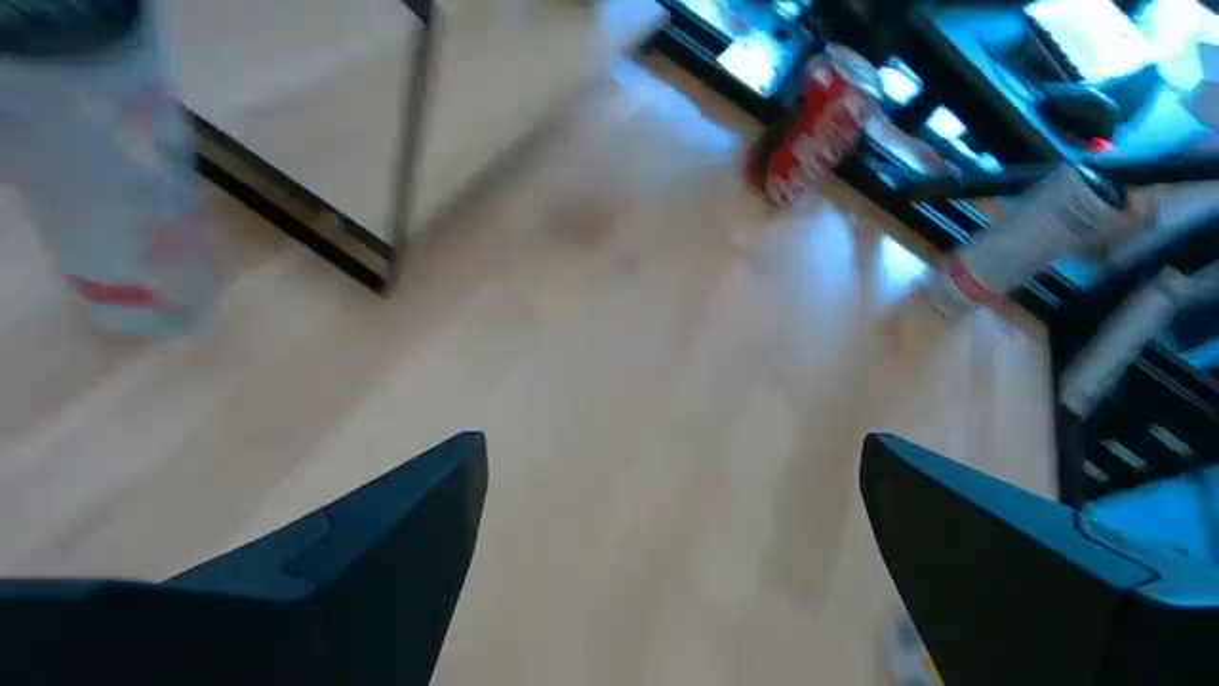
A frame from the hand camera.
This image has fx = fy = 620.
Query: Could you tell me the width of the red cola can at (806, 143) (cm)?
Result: ~5.7 centimetres
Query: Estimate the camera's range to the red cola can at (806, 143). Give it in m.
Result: ~0.499 metres
